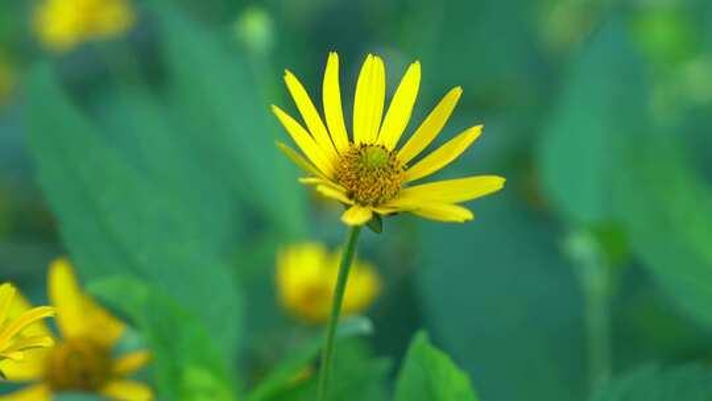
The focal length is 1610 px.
Width of the yellow disc floret at pixel x=369, y=174 please. Report lengths in meters. Round it. 0.02 m or so.
Tell me how long the yellow petal at pixel x=455, y=189 is, end to end. Report lengths in meters. Round it. 0.03 m, roughly.
narrower than 0.02 m, the green leaf at pixel x=127, y=214? Return a boolean. False
the yellow flower in foreground at pixel x=376, y=148 broader than 0.03 m
Return a boolean. True
What is the depth value of the green leaf at pixel x=127, y=214? Report lengths in meters. Round it. Approximately 0.50 m.
distance camera the dark green leaf at pixel x=592, y=125
Report lengths in meters. Round it. Close to 0.62 m.
The yellow petal at pixel x=455, y=189 or the thin green stalk at pixel x=596, y=308: which one is nearer the camera? The yellow petal, by the look of it.
